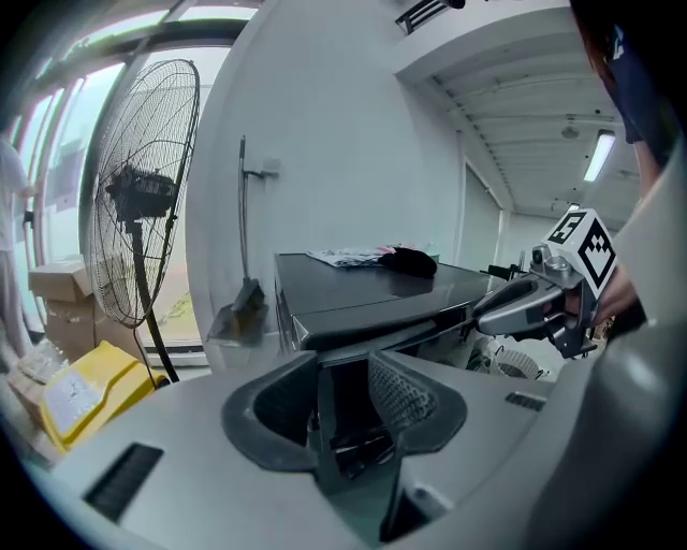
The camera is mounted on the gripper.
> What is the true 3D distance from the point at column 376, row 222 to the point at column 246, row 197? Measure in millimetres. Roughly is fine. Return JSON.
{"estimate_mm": 788}
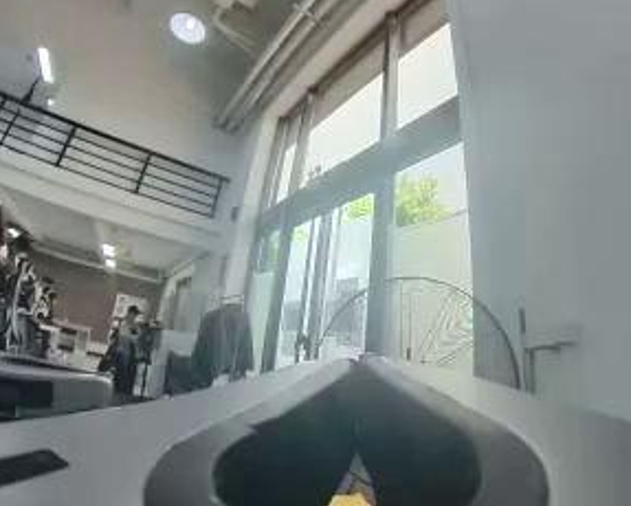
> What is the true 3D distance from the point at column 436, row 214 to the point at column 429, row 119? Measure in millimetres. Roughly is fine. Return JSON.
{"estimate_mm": 744}
